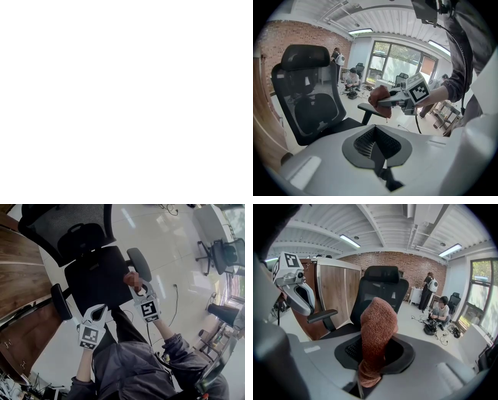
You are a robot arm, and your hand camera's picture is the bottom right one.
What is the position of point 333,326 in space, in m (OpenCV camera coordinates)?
(-0.385, 0.214, 0.421)

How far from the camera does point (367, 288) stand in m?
0.581

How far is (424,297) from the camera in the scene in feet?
6.108

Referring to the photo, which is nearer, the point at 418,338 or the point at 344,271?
the point at 344,271

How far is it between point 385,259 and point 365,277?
9.490 ft

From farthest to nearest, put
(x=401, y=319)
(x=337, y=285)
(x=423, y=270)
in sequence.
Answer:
(x=423, y=270) > (x=401, y=319) > (x=337, y=285)

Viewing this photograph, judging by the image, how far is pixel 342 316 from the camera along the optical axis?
809 mm

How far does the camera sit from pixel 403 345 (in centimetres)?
5.3

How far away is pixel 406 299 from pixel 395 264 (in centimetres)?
189.7

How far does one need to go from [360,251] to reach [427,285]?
3894mm

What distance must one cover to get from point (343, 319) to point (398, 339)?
3.299ft

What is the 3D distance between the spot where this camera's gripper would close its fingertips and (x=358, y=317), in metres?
0.497

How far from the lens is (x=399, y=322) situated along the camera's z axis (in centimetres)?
131.6

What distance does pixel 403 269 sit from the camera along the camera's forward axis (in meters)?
2.475

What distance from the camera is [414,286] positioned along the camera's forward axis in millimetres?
2559

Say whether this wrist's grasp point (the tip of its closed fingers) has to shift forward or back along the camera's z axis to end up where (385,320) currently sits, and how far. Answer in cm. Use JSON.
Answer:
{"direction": "back", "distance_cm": 3.2}

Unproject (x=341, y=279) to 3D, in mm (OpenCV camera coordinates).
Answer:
(-458, -295, 665)

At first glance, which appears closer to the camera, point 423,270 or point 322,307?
point 322,307

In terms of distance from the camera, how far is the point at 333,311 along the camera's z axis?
0.402 meters

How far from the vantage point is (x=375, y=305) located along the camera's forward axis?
8.4 cm

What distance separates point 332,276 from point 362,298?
438 mm

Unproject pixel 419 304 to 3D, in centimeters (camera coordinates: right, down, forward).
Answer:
(184.2, 7.5, 208.9)

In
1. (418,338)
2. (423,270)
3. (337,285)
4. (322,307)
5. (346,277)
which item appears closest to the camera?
(322,307)

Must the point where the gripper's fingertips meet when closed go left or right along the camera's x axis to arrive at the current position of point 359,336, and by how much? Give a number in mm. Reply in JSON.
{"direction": "left", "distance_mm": 19}

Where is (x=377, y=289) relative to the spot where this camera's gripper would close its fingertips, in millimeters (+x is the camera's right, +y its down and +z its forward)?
(19, -173, 444)

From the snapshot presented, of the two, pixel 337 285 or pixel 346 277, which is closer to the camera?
pixel 337 285

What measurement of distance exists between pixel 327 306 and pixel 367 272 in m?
0.590
